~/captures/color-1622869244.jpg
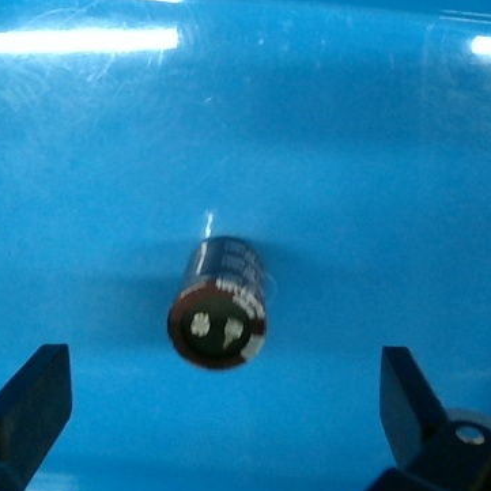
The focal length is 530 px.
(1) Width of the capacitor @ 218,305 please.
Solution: roughly 2.9 cm
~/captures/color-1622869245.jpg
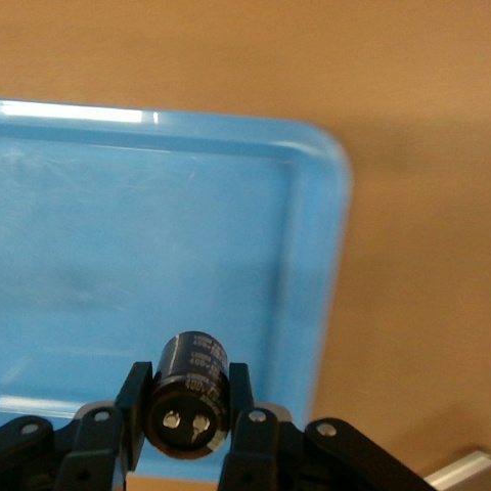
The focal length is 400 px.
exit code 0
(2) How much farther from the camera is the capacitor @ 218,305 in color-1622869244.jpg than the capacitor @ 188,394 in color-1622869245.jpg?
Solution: 2.8 cm
